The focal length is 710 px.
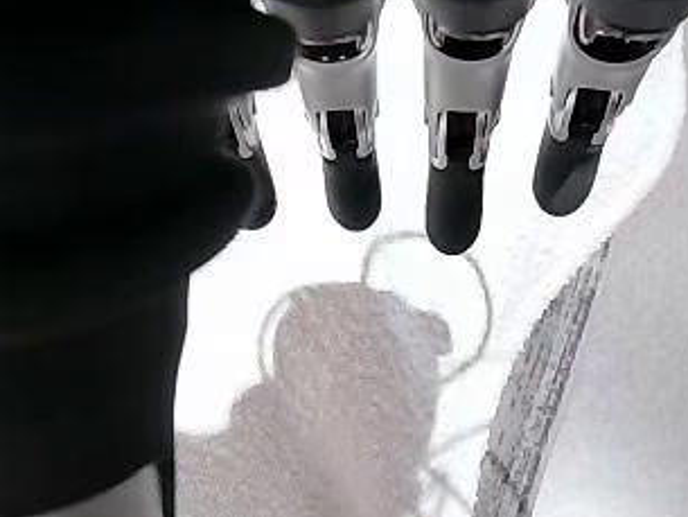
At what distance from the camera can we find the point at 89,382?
0.061 metres

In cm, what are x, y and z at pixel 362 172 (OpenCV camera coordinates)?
(0.5, -2.1, 19.4)

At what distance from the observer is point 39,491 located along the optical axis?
0.201 ft

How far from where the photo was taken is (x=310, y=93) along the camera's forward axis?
16.5cm

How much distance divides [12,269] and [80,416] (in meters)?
0.015

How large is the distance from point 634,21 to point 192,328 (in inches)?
10.77

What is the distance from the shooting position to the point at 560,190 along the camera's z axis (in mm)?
187

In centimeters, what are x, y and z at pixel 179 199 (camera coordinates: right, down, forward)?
(-1.3, -0.5, 6.1)

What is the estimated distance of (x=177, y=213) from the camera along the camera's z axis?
0.199ft

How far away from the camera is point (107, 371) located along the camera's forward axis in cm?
6.2

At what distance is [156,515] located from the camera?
0.075 m

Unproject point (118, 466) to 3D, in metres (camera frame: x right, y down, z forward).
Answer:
(-0.022, 0.020, 0.066)

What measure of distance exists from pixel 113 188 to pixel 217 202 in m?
0.010

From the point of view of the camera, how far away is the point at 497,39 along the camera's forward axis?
0.152 m

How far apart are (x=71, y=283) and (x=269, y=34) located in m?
0.027

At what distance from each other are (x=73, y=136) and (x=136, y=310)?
0.015 metres

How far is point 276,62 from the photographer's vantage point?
0.068 metres
